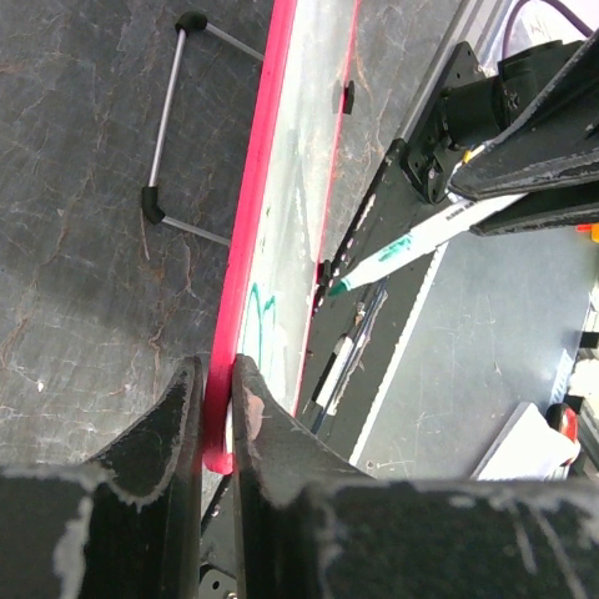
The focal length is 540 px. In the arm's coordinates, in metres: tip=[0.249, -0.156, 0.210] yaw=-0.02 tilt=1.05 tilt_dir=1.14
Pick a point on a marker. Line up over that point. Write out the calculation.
Marker: at (452, 221)
Going straight down, the gripper lands at: (18, 343)
Error right in the picture ≈ 0.080 m
Error up in the picture ≈ 0.046 m
Picture right, in the arm's axes = (cos(yaw), sin(yaw)) = (cos(-0.02), sin(-0.02)) = (1.000, -0.020)
Picture up, in the arm's axes = (-sin(yaw), cos(yaw)) = (0.020, 1.000)
Move = error right * picture right + error up * picture up = 0.080 * (1.000, -0.020) + 0.046 * (0.020, 1.000) = (0.081, 0.044) m
Target = tip + move = (0.249, -0.156) + (0.081, 0.044) = (0.330, -0.112) m
Distance to move = sqrt(0.081^2 + 0.044^2) = 0.092 m
Lined up already (within 0.02 m)? 0.092 >= 0.02, so no
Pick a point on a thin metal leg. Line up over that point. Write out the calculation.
Thin metal leg: at (214, 30)
Going straight down, the gripper lands at: (18, 343)
Error right in the picture ≈ 0.137 m
Error up in the picture ≈ 0.229 m
Picture right, in the arm's axes = (cos(yaw), sin(yaw)) = (cos(-0.02), sin(-0.02)) = (1.000, -0.020)
Picture up, in the arm's axes = (-sin(yaw), cos(yaw)) = (0.020, 1.000)
Move = error right * picture right + error up * picture up = 0.137 * (1.000, -0.020) + 0.229 * (0.020, 1.000) = (0.142, 0.226) m
Target = tip + move = (0.249, -0.156) + (0.142, 0.226) = (0.391, 0.070) m
Distance to move = sqrt(0.142^2 + 0.226^2) = 0.267 m
Lined up already (within 0.02 m)? 0.267 >= 0.02, so no
